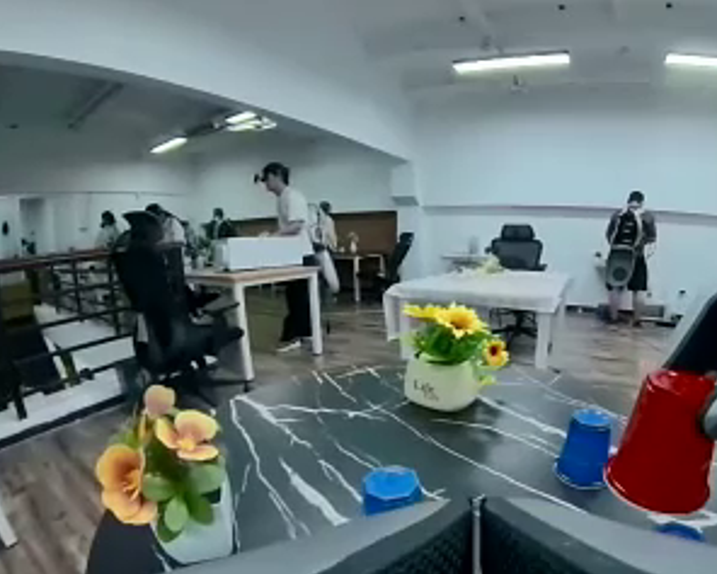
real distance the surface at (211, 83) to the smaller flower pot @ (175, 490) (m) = 3.42
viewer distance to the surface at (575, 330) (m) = 3.67
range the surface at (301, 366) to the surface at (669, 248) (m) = 4.66
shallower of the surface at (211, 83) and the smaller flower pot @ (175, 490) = smaller flower pot @ (175, 490)
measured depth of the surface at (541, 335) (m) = 1.53
